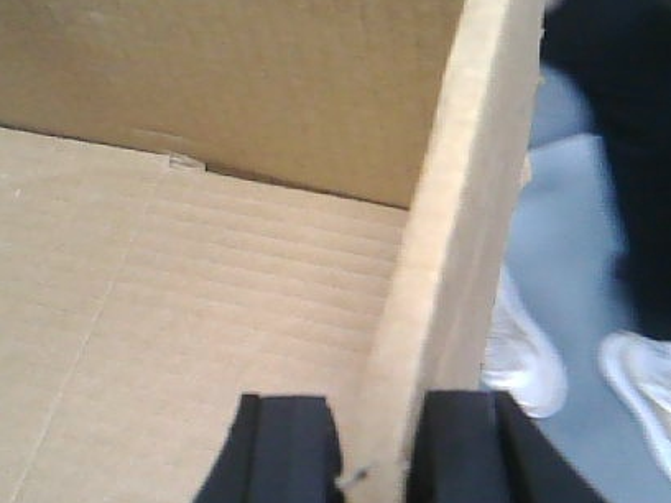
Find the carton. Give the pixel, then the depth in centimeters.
(89, 354), 31.6cm
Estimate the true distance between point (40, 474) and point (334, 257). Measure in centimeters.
Approximately 13.2cm
